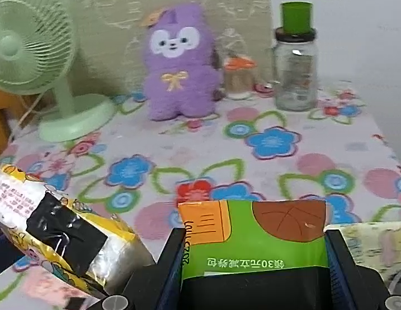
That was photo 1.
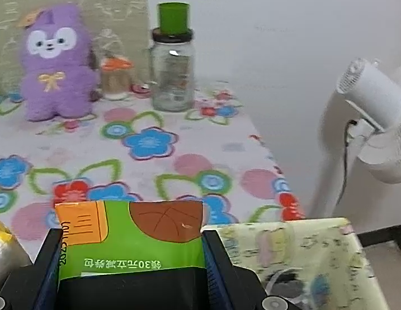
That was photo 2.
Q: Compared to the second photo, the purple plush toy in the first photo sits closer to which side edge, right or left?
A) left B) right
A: B
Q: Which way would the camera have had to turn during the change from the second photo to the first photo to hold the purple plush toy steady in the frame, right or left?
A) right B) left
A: A
